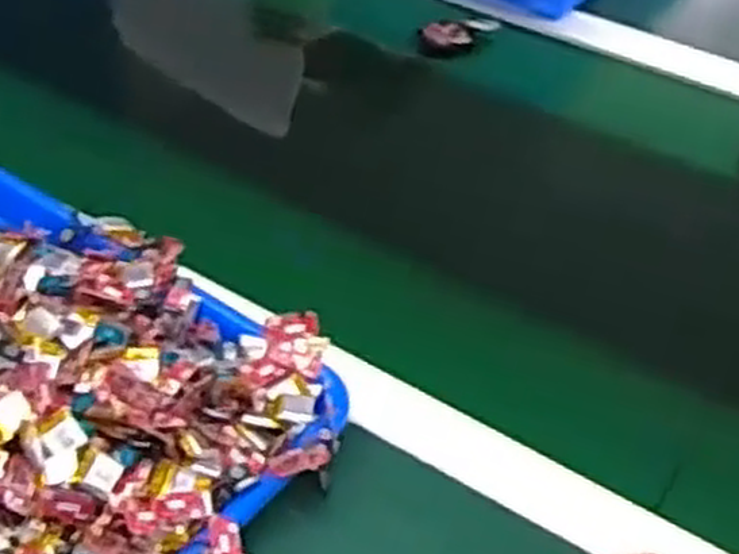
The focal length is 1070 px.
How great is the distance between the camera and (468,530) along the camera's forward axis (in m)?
0.552

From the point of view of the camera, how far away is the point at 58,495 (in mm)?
493

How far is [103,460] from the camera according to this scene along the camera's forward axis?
50.7 cm

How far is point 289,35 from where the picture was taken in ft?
3.996

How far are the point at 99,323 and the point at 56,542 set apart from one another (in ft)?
0.387

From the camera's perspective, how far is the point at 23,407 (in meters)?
0.507

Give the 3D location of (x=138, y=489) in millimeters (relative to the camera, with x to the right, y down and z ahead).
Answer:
(-114, 104, 507)

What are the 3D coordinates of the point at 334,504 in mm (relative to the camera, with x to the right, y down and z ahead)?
(-21, 120, 556)

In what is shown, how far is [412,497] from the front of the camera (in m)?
0.563

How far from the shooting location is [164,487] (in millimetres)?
511

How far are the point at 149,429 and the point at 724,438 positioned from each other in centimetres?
32.0

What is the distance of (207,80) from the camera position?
1.270 metres

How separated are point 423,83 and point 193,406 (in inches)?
44.14

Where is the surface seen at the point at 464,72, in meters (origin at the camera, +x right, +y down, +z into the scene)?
(0.071, -0.164, 0.902)

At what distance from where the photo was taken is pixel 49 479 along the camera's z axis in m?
0.500
